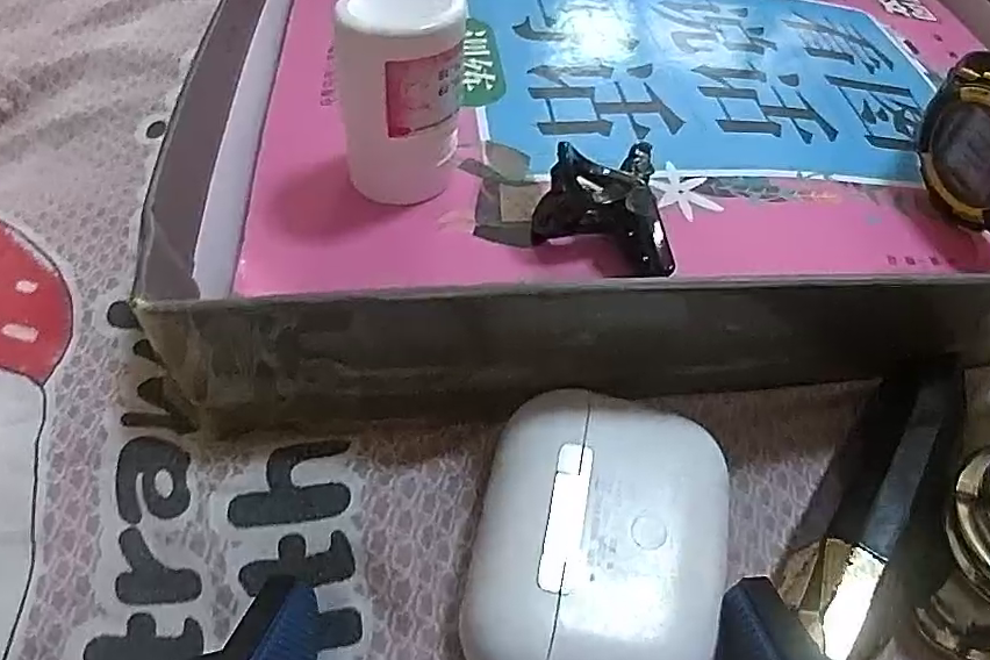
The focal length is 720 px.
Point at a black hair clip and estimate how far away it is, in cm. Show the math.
Location: (611, 202)
Opposite edges: (533, 209), (658, 209)
Apparent size = 658 − 533 = 125 px
True size ≈ 2.6 cm
Distance = focal length × true size / apparent size = 720 × 2.6 / 125 = 15.0 cm
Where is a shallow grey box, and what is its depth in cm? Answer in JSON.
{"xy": [277, 360], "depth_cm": 11.6}
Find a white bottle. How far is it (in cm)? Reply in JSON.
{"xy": [399, 35], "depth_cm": 12.2}
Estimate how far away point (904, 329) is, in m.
0.132
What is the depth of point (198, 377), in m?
0.118
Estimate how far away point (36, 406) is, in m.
0.123
